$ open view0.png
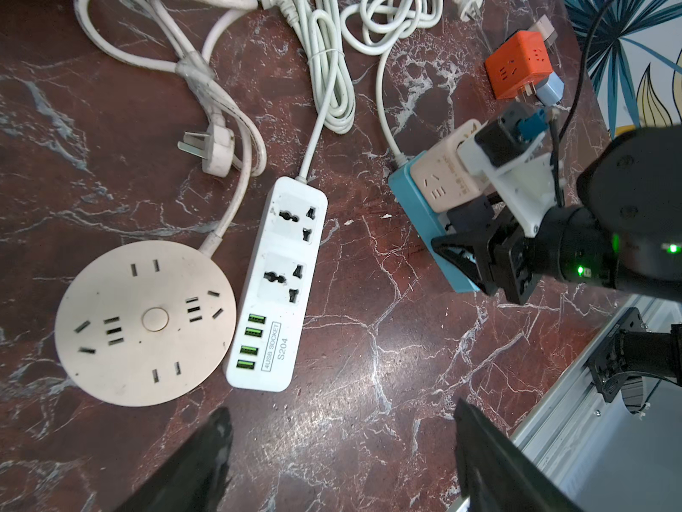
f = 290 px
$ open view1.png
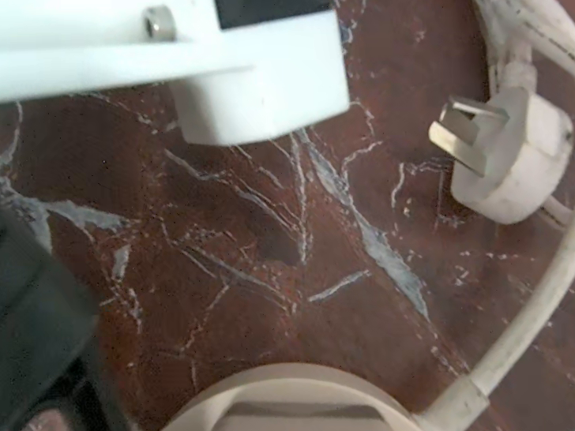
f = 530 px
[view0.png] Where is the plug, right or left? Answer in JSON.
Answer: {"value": "left"}
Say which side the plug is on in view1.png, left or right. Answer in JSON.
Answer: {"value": "right"}
